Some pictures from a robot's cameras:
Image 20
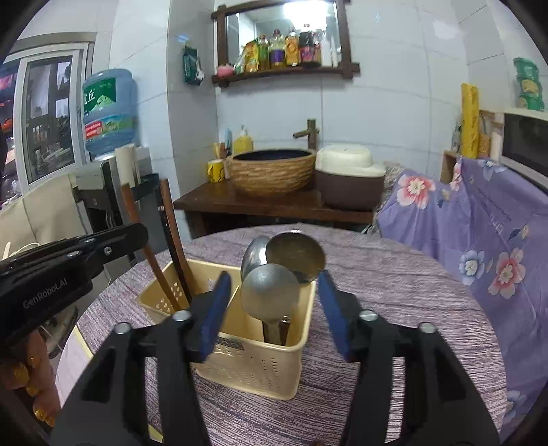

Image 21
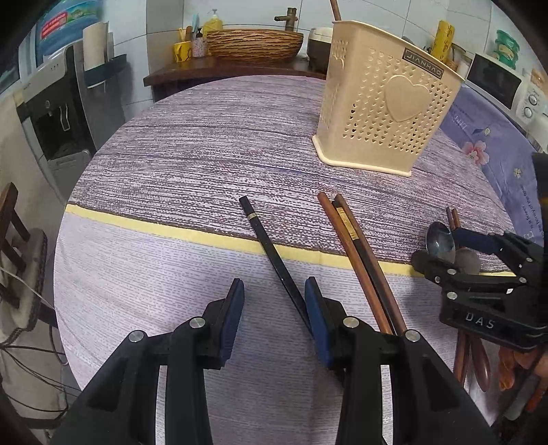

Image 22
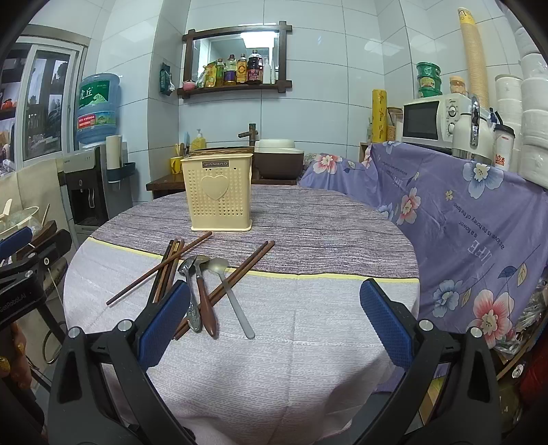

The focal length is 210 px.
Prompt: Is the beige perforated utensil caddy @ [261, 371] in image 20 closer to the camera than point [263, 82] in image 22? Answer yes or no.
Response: Yes.

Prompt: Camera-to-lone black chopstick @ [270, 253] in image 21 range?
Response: 14.4 cm.

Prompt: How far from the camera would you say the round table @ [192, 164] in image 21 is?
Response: 19.3 cm.

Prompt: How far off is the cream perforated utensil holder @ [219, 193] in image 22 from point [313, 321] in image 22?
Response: 29.6 cm.

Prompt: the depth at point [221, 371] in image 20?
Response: 17.7 cm.

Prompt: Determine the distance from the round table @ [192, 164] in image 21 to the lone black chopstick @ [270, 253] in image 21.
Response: 12.5 cm.

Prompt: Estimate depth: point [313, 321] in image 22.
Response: 21.5 cm.

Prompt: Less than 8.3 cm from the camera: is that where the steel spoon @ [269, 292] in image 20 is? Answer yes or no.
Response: No.

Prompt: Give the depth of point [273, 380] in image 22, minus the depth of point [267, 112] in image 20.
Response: -86.8 cm.

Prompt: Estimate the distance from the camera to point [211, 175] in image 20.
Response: 104.6 cm.

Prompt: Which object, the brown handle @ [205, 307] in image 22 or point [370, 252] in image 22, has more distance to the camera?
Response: Point [370, 252] in image 22.

